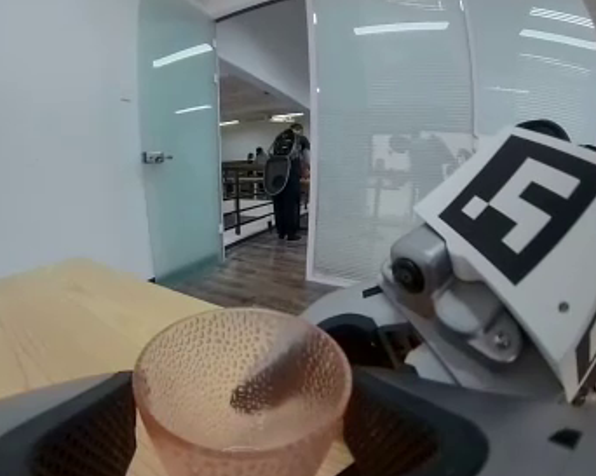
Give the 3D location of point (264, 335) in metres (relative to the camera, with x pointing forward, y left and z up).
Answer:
(0.123, 0.015, -0.048)

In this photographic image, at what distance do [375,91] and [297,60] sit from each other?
1.664m

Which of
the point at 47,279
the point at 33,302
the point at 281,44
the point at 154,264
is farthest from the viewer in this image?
the point at 281,44

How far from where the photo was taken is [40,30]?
2.473 feet

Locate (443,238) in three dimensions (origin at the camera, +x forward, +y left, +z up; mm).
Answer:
(109, -62, 0)

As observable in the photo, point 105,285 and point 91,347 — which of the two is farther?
point 105,285

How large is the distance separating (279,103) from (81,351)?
3.853 m

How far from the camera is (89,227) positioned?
1245 mm

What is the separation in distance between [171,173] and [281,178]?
140.0 cm

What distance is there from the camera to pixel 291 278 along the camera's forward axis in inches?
90.76

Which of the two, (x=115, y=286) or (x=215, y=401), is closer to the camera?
(x=215, y=401)

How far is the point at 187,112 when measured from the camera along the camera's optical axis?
1.847m

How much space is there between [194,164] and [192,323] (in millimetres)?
2131

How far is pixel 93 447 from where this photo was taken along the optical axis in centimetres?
6.1

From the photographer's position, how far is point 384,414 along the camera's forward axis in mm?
88

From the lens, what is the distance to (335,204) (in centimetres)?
204.7

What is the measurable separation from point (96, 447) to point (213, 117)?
2444 millimetres

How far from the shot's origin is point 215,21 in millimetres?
1955

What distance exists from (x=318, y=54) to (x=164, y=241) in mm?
1829

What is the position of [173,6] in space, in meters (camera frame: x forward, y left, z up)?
(1.523, 0.863, 1.851)

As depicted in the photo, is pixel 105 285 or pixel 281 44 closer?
pixel 105 285

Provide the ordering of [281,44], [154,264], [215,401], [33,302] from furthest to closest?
1. [281,44]
2. [154,264]
3. [33,302]
4. [215,401]

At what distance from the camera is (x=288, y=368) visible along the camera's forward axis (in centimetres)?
11.9
